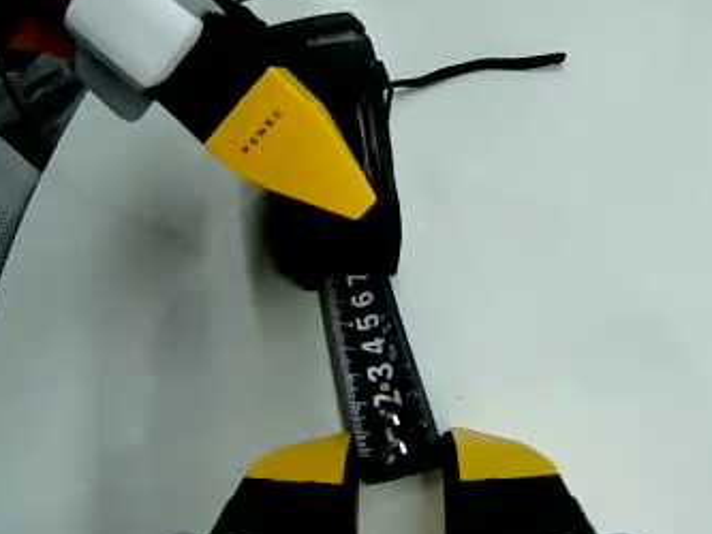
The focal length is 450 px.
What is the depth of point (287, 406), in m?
0.135
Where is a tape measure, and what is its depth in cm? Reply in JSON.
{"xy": [383, 398], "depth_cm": 11.8}
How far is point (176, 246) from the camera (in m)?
0.191
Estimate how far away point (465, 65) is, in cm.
28.4
